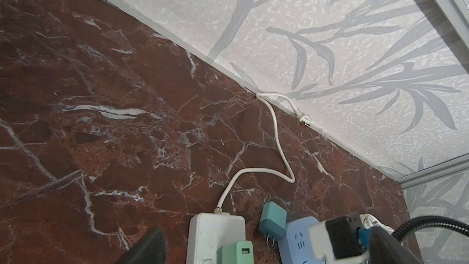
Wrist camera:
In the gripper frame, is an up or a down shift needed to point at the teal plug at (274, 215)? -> Down
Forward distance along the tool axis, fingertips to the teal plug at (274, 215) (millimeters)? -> 226 mm
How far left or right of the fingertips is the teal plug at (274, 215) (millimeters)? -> Right: 15 mm
